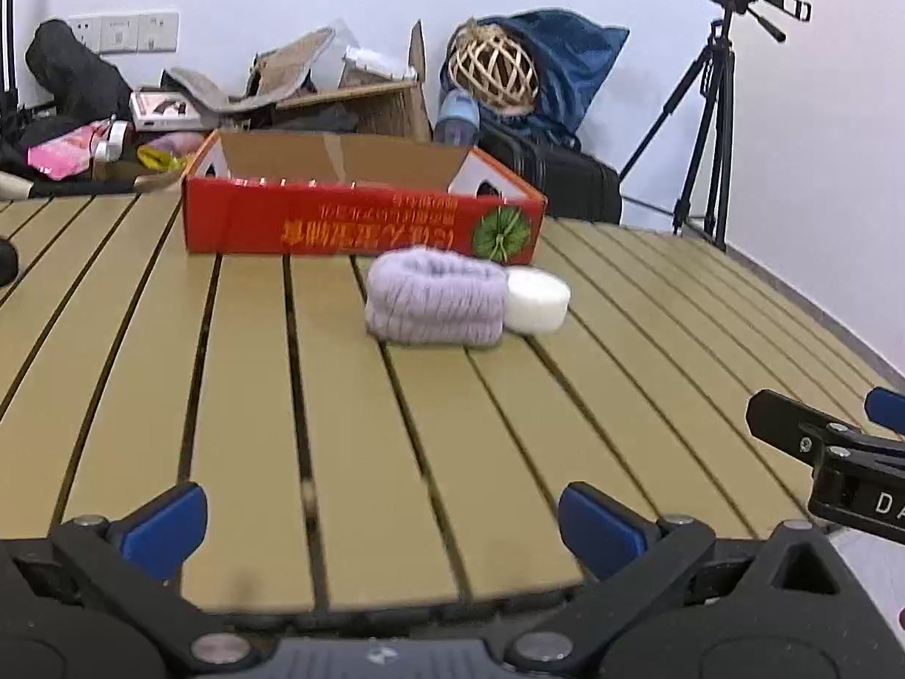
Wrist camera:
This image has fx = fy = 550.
### If arms enter from the left and right edges of the photo and the nearer arm always does the grasp, should the right arm take the red cardboard box at pixel <254, 191>?
No

### Consider two claims. First: the white foam cylinder at pixel <537, 298> is farther from the lens than the wicker ball. Second: the wicker ball is farther from the lens than the white foam cylinder at pixel <537, 298>. Which one is correct, the second claim or the first claim?
The second claim

